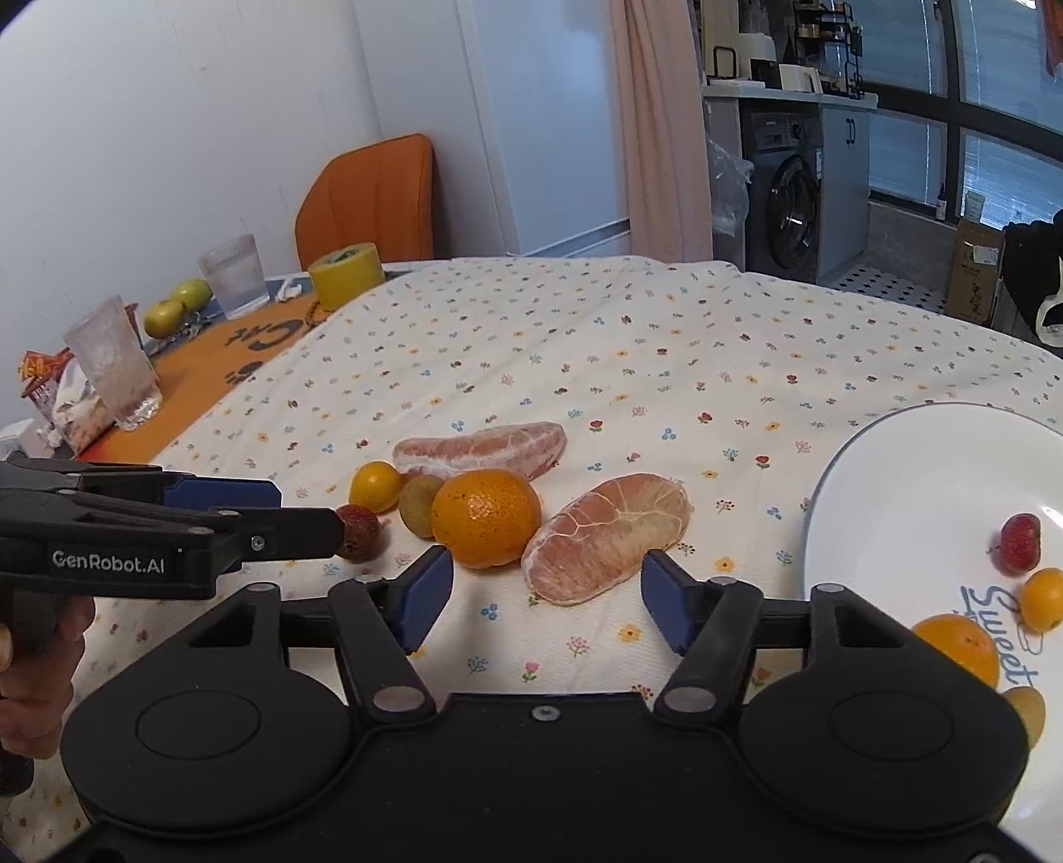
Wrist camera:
Question: I'd like to know the width of the orange at (485, 514). (Unit: inches)
Answer: 1.7

Question: Could you tell me how far apart the plate at (913, 502) and the orange at (485, 514) really are, in inches?
Answer: 7.1

